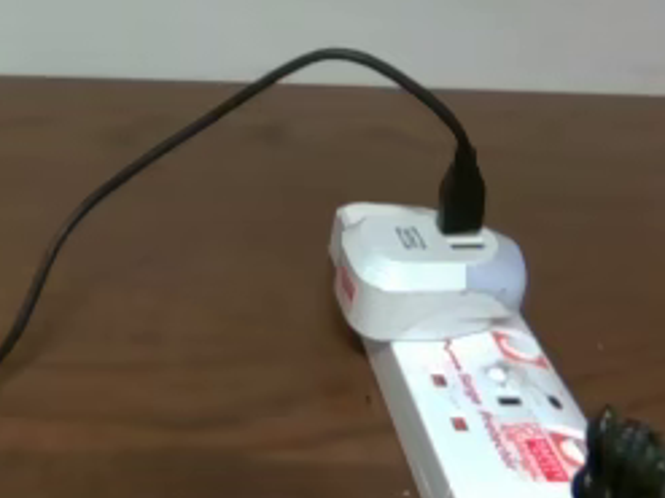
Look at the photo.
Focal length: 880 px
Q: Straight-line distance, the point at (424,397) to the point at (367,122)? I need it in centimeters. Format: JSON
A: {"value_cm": 28.4}
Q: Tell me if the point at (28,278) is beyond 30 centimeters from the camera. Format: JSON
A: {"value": true}
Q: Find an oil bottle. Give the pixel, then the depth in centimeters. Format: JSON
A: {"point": null, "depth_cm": null}
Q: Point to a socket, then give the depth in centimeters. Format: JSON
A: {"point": [472, 450], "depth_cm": 31.6}
